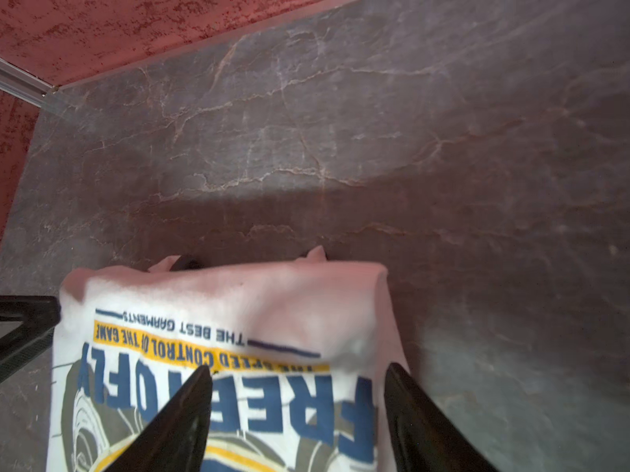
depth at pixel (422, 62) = 6 inches
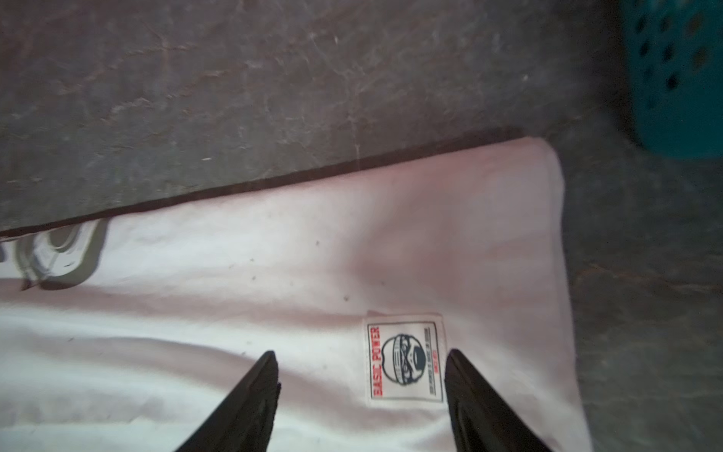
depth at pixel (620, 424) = 4 inches
